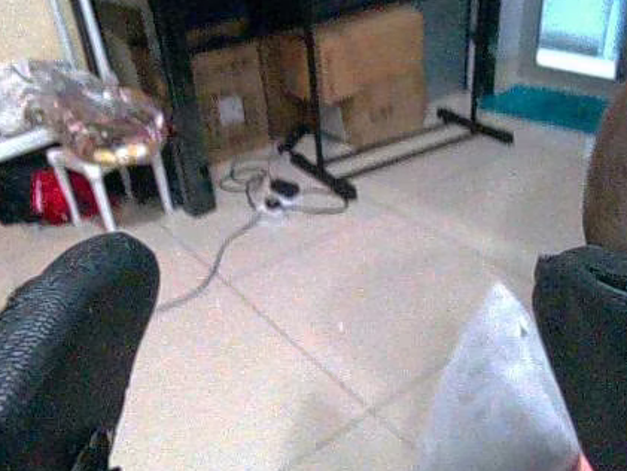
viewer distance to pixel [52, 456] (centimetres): 6.6
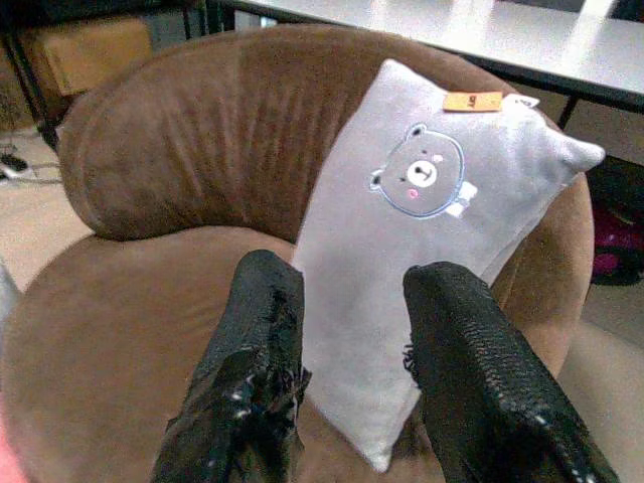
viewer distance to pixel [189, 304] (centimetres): 64.9
